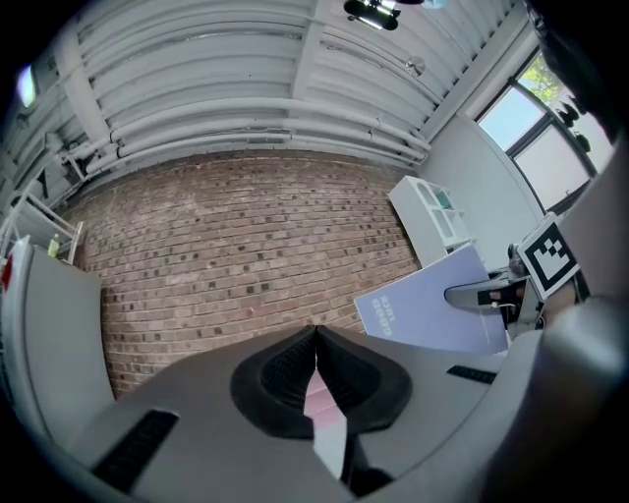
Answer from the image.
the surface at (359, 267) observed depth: 37.6 inches
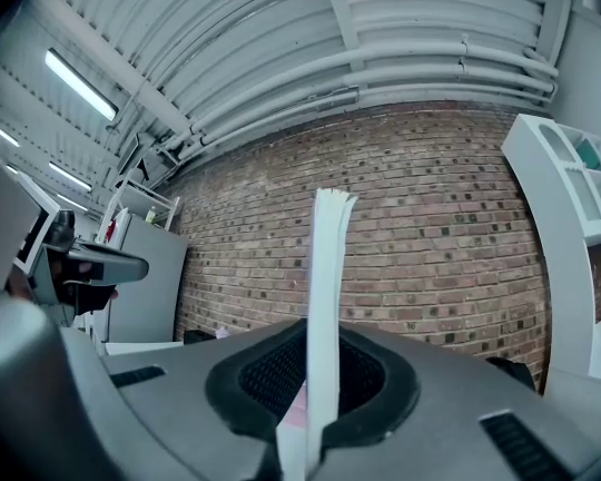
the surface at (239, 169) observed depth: 55.3 inches
